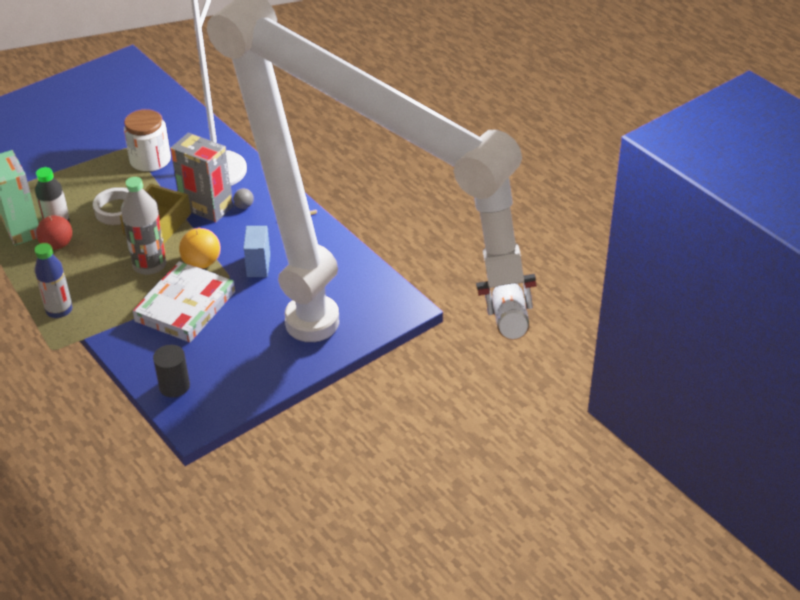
(1) Looking at this photo, what's the depth of the bottle at [142, 229]?
Solution: approx. 255cm
(2) What's the additional depth of the spot at [124, 157] compared with the spot at [496, 284]?
Solution: approx. 77cm
(3) Which has the lower depth value, the box at [203, 175] or the spot at [0, 287]?
Solution: the box at [203, 175]
(4) From this vantage point, how far off is the spot at [2, 286]?
Solution: approx. 387cm
(5) I'd like the distance from the camera to the spot at [144, 201].
Solution: approx. 253cm
(6) what is distance of the spot at [546, 300] to the camera
Solution: approx. 380cm
